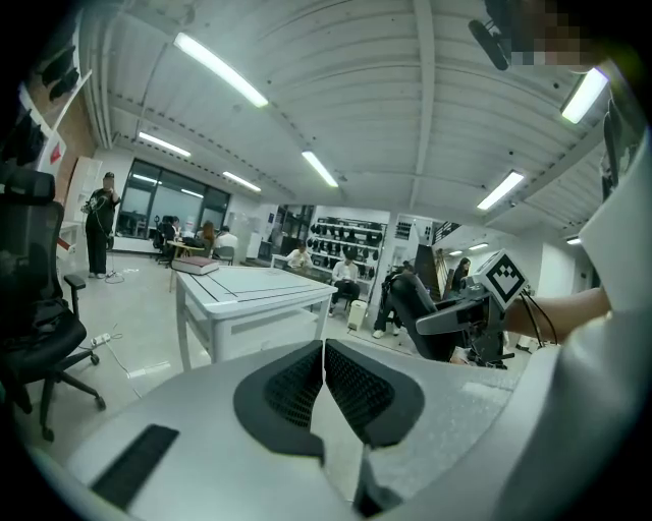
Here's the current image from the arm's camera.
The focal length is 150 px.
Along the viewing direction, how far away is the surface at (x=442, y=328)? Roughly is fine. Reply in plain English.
From the lens, the surface at (x=442, y=328) is about 17 centimeters away.
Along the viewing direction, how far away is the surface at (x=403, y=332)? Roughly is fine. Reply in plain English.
From the lens, the surface at (x=403, y=332) is about 238 centimeters away.
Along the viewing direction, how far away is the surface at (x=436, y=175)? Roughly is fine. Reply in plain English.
From the lens, the surface at (x=436, y=175) is about 228 centimeters away.
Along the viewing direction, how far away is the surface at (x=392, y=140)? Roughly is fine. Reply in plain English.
From the lens, the surface at (x=392, y=140) is about 186 centimeters away.
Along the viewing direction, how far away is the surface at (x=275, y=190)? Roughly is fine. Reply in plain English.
From the lens, the surface at (x=275, y=190) is about 479 centimeters away.
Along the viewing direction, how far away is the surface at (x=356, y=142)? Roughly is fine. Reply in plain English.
From the lens, the surface at (x=356, y=142) is about 214 centimeters away.
